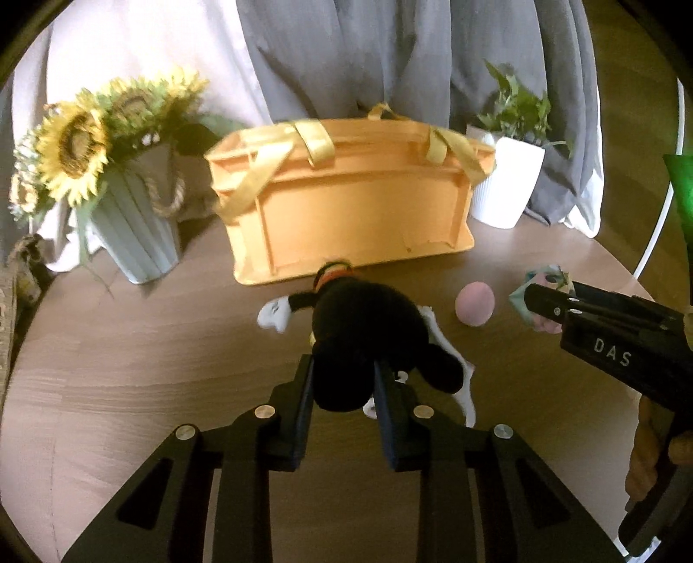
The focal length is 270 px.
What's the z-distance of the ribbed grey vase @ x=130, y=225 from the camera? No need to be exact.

22 cm

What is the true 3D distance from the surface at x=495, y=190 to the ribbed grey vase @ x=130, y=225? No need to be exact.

50 cm

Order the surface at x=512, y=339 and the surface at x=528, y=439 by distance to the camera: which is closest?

the surface at x=528, y=439

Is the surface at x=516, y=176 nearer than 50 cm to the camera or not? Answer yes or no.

yes

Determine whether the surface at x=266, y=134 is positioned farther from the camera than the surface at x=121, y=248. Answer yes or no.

yes

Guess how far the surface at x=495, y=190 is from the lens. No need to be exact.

34 cm

